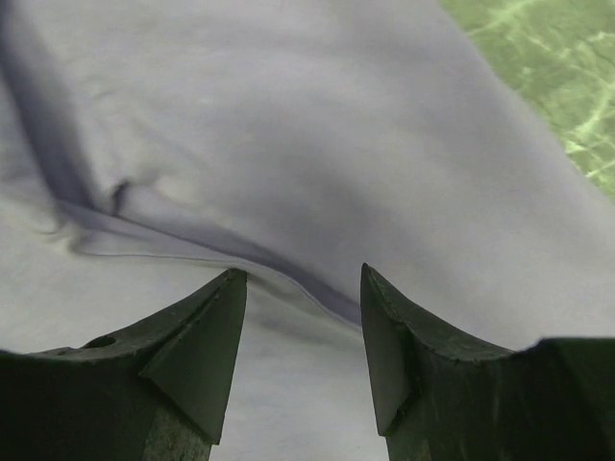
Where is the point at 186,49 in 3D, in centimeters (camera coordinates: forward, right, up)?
(12.5, -4.3, 6.0)

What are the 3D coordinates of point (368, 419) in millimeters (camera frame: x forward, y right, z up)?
(210, 30, -107)

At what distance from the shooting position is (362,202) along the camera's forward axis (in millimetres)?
158

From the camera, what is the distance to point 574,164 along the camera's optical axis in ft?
0.576

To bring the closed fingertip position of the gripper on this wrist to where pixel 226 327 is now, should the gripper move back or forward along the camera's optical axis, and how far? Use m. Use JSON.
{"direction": "back", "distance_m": 0.033}

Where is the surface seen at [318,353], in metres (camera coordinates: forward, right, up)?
(0.183, 0.002, -0.061)

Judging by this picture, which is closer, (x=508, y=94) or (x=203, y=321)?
(x=203, y=321)

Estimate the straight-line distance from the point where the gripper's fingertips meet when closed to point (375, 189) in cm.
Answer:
4.7

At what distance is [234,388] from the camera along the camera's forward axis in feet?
0.603

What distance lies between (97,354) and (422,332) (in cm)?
6.3

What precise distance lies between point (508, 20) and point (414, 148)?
61 millimetres

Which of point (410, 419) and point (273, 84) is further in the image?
point (273, 84)

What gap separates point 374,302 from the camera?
0.111 meters

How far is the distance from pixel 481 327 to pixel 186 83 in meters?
0.183

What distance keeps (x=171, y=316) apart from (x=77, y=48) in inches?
3.63

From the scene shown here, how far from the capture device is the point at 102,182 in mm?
133

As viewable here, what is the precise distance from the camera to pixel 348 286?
0.170 meters

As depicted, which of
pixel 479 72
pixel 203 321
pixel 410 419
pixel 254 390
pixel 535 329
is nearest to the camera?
pixel 410 419

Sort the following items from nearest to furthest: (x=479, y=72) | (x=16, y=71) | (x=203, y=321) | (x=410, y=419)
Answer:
1. (x=410, y=419)
2. (x=203, y=321)
3. (x=16, y=71)
4. (x=479, y=72)

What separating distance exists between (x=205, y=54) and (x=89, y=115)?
1.72 inches

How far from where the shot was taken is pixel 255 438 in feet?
0.655

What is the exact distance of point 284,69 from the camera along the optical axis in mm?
133

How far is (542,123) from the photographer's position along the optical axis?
0.537 feet

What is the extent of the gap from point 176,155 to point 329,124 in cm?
5.8

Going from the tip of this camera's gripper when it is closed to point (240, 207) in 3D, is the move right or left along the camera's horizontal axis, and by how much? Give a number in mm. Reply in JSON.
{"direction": "left", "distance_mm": 23}

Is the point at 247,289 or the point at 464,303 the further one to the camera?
the point at 464,303

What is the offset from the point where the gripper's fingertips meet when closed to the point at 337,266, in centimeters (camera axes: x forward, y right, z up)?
(1.5, 1.5, 0.2)
